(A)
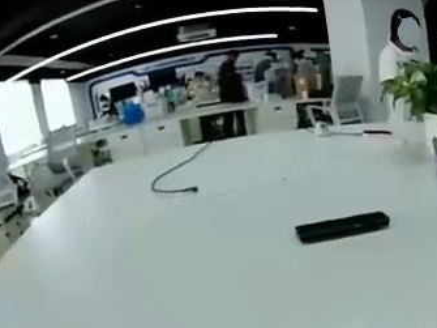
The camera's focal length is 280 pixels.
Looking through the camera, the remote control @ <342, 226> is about 0.37 meters away.
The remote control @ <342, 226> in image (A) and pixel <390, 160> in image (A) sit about 0.41 meters from each other.
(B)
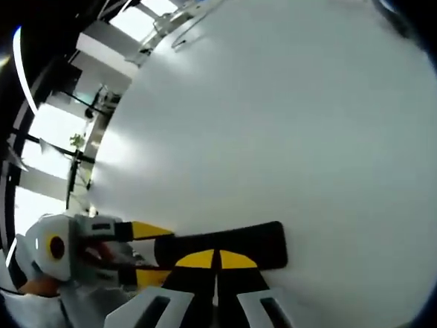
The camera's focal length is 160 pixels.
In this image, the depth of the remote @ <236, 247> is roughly 0.11 meters.
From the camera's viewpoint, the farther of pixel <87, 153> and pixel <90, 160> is pixel <87, 153>.
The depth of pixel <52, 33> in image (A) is 3.62 meters.
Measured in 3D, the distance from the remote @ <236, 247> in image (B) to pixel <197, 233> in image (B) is 0.06 meters.
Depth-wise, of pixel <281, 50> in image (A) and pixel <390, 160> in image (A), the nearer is pixel <390, 160> in image (A).
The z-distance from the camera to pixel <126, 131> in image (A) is 2.77 meters.
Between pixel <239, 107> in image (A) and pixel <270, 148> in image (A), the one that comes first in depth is pixel <270, 148> in image (A).
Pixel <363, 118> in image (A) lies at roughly 2.77 meters from the camera.
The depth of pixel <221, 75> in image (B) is 0.23 meters.
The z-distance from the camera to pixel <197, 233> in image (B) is 0.15 meters.
